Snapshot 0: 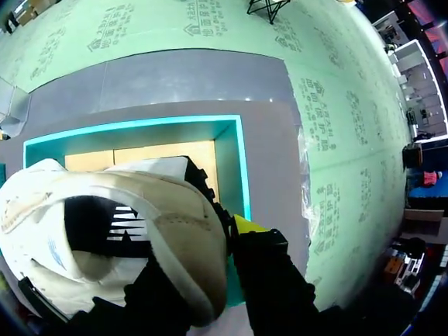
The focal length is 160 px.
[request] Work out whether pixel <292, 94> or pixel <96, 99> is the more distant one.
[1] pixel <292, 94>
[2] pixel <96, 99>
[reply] [1] pixel <292, 94>
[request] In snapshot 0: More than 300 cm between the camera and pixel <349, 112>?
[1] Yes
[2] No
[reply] [2] No
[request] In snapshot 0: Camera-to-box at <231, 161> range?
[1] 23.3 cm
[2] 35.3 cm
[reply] [1] 23.3 cm
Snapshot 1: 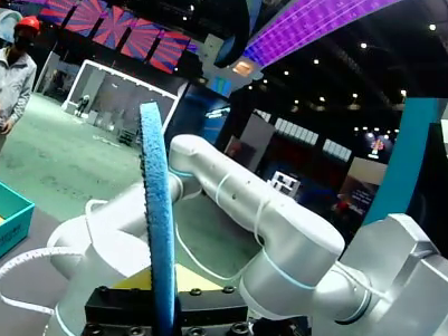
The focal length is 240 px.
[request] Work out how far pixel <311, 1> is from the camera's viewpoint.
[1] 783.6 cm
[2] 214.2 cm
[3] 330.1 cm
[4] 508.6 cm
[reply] [3] 330.1 cm
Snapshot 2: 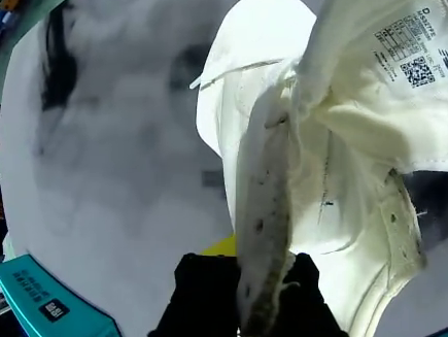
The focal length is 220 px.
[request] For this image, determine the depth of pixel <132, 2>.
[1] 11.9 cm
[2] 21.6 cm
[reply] [2] 21.6 cm
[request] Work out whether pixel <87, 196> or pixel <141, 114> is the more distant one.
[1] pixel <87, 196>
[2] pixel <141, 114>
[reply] [1] pixel <87, 196>
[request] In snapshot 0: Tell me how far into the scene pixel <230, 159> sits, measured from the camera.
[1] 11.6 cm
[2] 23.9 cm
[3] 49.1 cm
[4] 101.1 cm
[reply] [2] 23.9 cm
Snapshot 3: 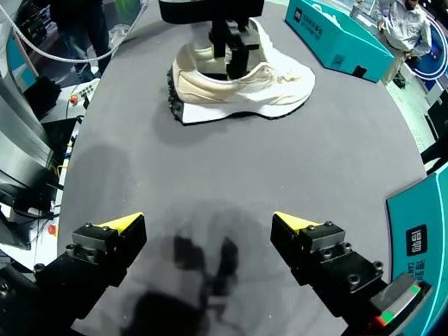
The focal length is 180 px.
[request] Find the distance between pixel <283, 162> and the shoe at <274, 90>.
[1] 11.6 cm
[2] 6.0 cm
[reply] [1] 11.6 cm
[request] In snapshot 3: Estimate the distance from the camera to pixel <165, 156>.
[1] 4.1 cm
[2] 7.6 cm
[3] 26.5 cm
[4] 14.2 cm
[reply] [3] 26.5 cm
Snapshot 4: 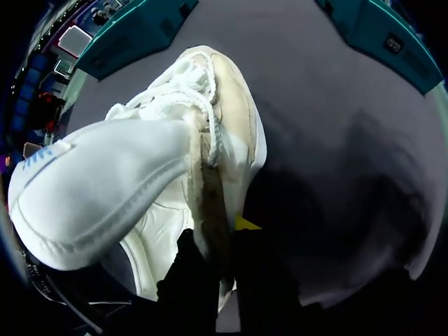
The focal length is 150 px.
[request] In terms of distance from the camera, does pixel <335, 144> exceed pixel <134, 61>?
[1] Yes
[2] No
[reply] [2] No
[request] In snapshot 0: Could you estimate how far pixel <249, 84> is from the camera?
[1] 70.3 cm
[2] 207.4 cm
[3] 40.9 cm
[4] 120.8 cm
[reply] [4] 120.8 cm
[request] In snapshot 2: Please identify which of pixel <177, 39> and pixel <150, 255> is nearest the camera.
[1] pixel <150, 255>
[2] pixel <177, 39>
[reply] [2] pixel <177, 39>
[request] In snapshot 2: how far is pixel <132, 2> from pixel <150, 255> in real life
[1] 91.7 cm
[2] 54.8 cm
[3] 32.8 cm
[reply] [3] 32.8 cm
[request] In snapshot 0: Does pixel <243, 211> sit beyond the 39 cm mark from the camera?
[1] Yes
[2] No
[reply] [2] No
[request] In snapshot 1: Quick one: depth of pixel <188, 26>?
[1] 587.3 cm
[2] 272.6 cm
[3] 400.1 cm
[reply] [1] 587.3 cm
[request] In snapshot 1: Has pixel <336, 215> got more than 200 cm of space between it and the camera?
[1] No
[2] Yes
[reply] [2] Yes
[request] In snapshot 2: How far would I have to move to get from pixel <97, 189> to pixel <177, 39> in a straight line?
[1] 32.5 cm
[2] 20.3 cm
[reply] [2] 20.3 cm
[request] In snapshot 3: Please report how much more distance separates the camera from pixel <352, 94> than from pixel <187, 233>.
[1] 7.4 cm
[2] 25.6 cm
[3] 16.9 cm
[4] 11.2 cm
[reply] [3] 16.9 cm
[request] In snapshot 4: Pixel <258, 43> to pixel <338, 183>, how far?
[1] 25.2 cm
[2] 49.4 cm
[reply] [1] 25.2 cm
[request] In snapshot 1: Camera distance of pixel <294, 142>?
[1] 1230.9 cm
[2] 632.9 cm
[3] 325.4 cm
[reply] [2] 632.9 cm
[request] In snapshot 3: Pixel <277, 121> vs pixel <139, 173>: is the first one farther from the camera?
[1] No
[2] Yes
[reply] [2] Yes
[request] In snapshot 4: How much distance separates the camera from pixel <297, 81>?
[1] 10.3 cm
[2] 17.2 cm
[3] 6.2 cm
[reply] [2] 17.2 cm
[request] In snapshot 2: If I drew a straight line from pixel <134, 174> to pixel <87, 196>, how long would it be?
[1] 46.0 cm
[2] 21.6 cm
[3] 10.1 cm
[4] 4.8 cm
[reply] [3] 10.1 cm
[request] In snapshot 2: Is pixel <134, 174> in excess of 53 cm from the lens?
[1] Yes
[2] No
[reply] [2] No
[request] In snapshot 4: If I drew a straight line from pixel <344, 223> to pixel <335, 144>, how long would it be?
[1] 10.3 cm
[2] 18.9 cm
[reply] [1] 10.3 cm
